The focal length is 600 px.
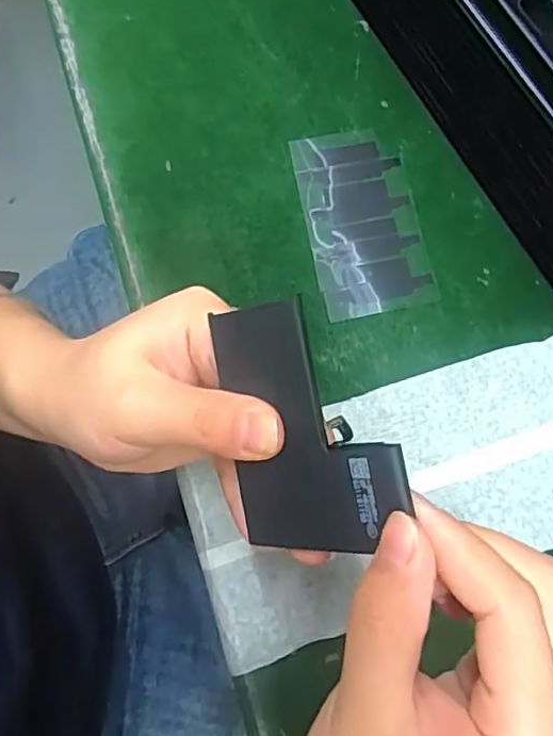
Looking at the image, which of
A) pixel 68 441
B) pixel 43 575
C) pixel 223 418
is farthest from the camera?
pixel 43 575

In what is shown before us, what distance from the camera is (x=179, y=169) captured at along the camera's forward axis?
294mm

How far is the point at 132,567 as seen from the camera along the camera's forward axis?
1.602ft

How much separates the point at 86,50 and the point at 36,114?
1242mm

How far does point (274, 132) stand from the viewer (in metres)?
0.30

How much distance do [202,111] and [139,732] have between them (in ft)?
1.39

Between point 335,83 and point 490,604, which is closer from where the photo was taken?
point 490,604

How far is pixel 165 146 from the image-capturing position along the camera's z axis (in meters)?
0.30

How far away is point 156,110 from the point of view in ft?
0.99

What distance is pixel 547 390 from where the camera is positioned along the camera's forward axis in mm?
279

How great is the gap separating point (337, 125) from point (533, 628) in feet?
0.79

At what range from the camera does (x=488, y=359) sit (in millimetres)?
280

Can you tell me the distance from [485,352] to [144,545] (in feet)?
1.09

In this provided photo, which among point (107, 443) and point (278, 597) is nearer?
point (107, 443)

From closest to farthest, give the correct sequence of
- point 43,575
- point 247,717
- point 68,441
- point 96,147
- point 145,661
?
point 68,441 < point 247,717 < point 96,147 < point 43,575 < point 145,661

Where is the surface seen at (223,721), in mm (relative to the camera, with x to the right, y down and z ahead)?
(-35, 250, 475)

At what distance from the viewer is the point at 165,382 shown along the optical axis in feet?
0.66

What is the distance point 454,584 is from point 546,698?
0.03 meters

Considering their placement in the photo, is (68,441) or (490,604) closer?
(490,604)

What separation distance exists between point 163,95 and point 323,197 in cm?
9.9

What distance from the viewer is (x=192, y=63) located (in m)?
0.30

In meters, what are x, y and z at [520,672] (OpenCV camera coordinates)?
(0.059, 0.071, 0.148)

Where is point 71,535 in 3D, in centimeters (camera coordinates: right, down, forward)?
(-12.6, 10.1, 40.8)
